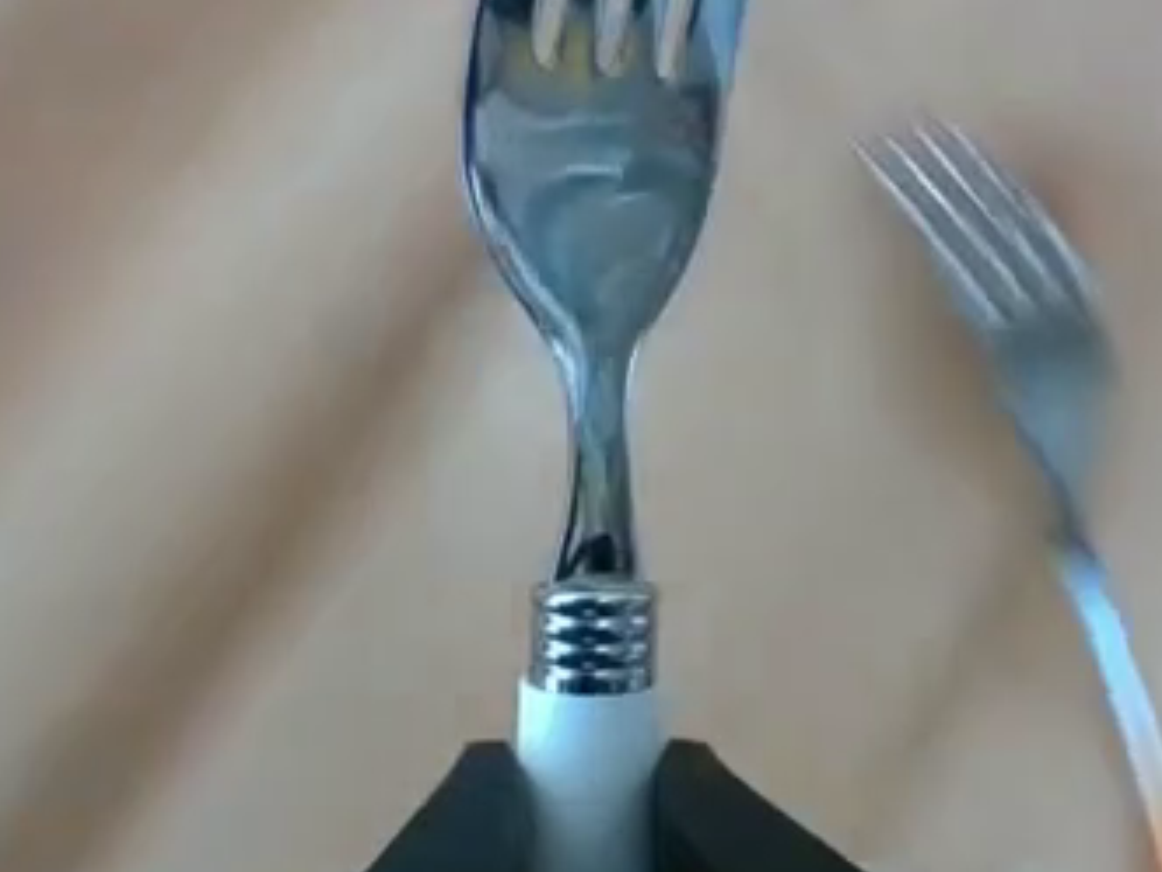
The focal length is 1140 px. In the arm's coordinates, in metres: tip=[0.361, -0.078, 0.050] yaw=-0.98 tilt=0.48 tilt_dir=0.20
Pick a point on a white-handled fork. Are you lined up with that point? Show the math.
White-handled fork: pixel (586, 632)
Going straight down, the gripper lands at: (595, 803)
Gap right in the image: about -0.005 m
Gap up in the image: about 0.016 m
Image right, in the arm's axes = (cos(yaw), sin(yaw)) = (cos(-0.98), sin(-0.98)) = (0.557, -0.830)
Image up, in the arm's axes = (-sin(yaw), cos(yaw)) = (0.830, 0.557)
Move = gap right * image right + gap up * image up = -0.005 * (0.557, -0.830) + 0.016 * (0.830, 0.557) = (0.010, 0.013) m
New position = tip + move = (0.361, -0.078) + (0.010, 0.013) = (0.371, -0.065) m
Length of the move = sqrt(0.010^2 + 0.013^2) = 0.016 m
Lined up (within 0.02 m)? 0.016 < 0.02, so yes
